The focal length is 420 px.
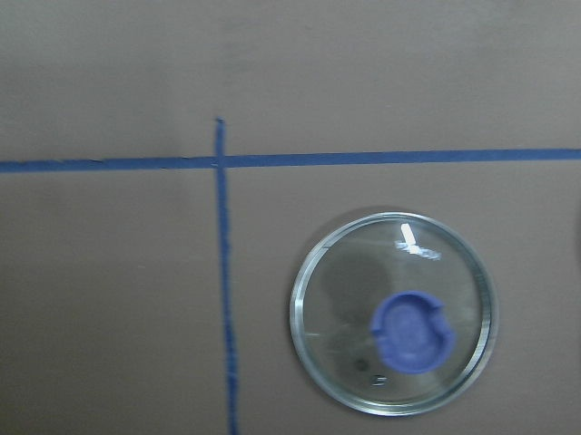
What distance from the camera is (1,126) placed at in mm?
349

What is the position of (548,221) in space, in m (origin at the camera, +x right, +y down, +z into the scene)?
(0.224, 0.001, 0.366)

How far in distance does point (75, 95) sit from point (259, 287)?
0.221m

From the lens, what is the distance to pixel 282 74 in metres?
0.354

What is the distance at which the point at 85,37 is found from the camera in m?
0.348

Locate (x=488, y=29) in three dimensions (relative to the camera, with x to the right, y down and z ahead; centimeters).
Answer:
(16.8, -16.3, 35.8)

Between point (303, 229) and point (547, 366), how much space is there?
0.809ft

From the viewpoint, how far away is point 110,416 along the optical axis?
0.360 metres

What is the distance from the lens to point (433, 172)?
0.361 meters

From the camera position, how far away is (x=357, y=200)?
36.0cm

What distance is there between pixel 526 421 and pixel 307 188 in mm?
282

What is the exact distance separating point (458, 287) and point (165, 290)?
251 mm

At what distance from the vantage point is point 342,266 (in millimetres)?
361

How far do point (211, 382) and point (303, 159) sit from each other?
0.679 feet

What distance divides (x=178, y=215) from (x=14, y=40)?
0.648 ft

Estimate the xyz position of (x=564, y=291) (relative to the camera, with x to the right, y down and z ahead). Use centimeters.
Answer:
(23.9, 6.3, 36.8)

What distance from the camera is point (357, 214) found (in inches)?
14.18

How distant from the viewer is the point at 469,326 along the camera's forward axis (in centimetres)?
36.6
